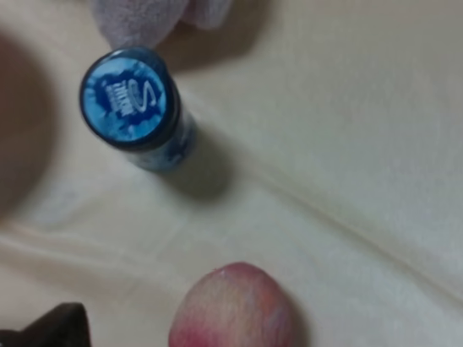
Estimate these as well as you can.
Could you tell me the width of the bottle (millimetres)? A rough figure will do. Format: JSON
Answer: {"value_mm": 46}
